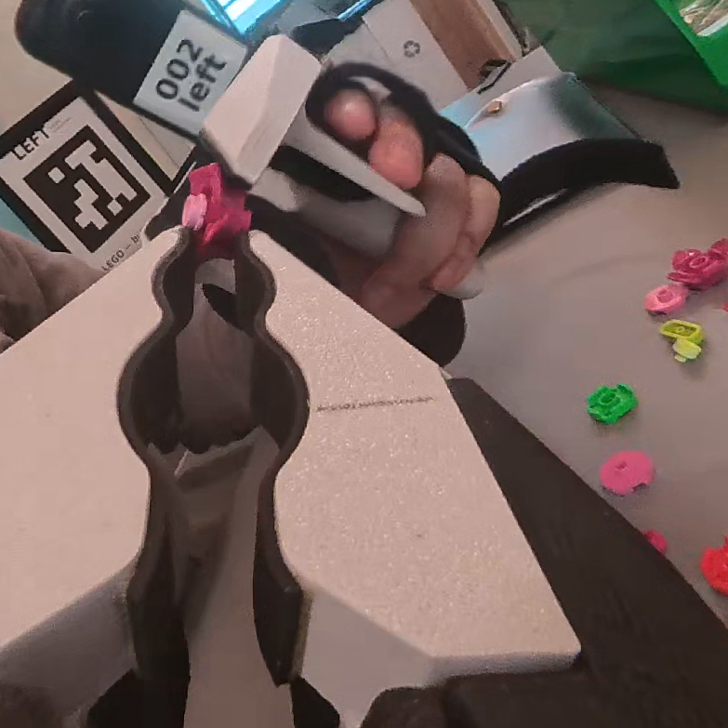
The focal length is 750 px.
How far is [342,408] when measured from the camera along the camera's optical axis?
0.305 ft

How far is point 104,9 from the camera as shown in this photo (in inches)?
9.57

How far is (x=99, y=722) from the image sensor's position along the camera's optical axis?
0.956 ft

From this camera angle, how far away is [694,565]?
0.220m

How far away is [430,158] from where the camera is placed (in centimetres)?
24.2

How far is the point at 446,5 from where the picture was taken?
282.8cm

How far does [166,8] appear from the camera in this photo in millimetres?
252

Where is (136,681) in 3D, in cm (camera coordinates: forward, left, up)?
(30.6, 9.6, -12.9)

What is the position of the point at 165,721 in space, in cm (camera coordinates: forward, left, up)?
(28.2, 7.7, -13.2)

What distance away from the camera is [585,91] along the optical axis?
535mm

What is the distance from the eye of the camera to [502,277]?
1.353ft

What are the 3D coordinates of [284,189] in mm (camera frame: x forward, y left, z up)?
(220, 25, 53)
